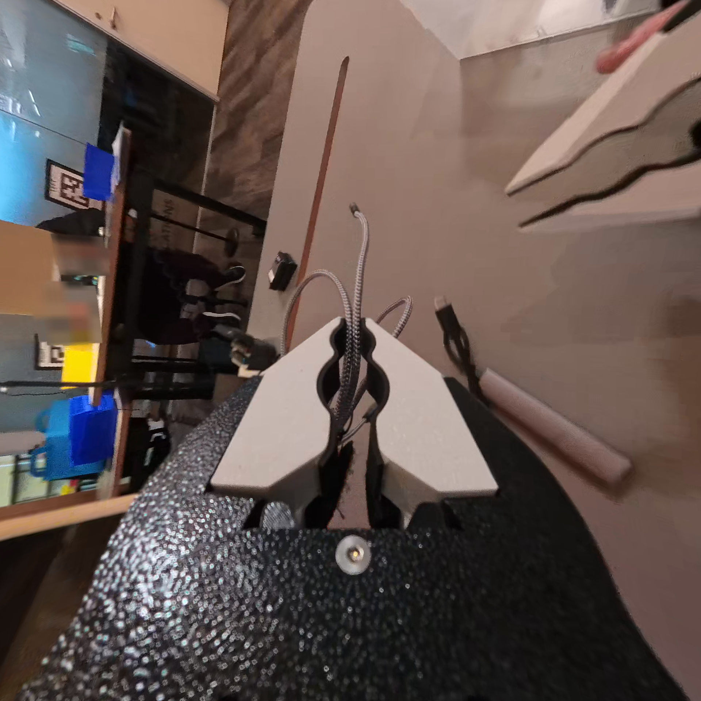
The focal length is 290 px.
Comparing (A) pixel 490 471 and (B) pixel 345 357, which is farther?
(B) pixel 345 357

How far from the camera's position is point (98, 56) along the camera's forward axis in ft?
8.57

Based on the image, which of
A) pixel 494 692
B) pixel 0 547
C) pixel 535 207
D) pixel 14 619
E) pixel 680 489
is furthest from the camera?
pixel 0 547

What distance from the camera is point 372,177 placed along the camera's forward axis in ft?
1.26

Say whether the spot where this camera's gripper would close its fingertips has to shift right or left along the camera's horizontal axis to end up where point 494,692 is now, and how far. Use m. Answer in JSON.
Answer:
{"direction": "right", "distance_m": 0.018}

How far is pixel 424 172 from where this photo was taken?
12.76 inches

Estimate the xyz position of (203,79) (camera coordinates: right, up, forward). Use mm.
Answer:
(-1542, 2856, 3094)

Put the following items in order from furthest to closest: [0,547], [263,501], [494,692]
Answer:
[0,547], [263,501], [494,692]

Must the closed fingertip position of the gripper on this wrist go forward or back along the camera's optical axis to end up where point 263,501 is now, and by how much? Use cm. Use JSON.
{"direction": "back", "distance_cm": 9.0}

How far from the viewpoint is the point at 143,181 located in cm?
130.0

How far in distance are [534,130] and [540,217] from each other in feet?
0.53

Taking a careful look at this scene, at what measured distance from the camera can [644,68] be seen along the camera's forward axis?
0.358 feet

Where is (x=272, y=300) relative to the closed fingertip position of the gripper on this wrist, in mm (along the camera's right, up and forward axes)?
(-148, 79, 403)

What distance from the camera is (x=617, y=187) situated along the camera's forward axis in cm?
13.1

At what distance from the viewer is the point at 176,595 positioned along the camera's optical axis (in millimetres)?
45

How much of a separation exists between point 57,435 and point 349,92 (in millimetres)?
2125

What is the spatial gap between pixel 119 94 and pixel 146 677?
4245mm

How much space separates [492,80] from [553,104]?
0.241ft

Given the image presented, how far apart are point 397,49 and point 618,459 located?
49.4cm

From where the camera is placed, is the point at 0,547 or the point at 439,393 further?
the point at 0,547

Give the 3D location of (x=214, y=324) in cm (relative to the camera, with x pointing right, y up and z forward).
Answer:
(-104.7, 20.4, 226.4)

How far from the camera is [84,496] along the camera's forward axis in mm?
2231

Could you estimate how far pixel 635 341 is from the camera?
19.2cm

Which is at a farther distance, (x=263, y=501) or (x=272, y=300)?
(x=272, y=300)

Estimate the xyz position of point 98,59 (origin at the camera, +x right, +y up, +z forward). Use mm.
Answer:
(-2241, 2589, 2615)

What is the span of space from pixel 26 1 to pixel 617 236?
171.05 inches

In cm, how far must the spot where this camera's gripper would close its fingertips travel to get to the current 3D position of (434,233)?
20.9
